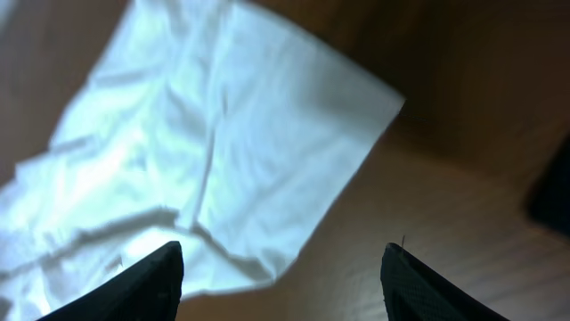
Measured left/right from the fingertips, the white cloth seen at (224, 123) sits 1.7 inches left.
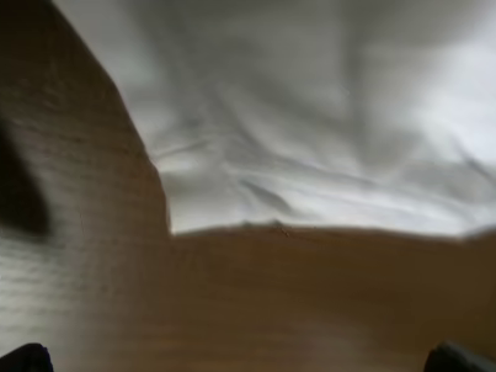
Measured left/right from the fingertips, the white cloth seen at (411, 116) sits 2.5 inches right.
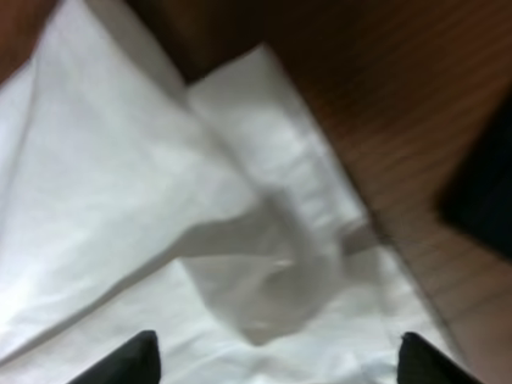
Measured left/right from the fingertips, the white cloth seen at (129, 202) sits 2.3 inches left.
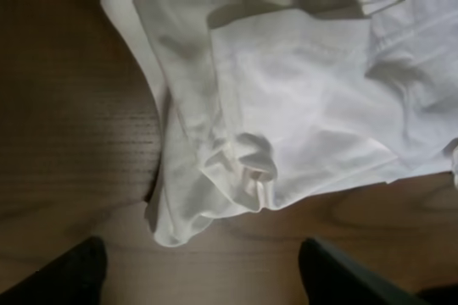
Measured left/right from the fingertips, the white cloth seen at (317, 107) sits 2.6 inches right.
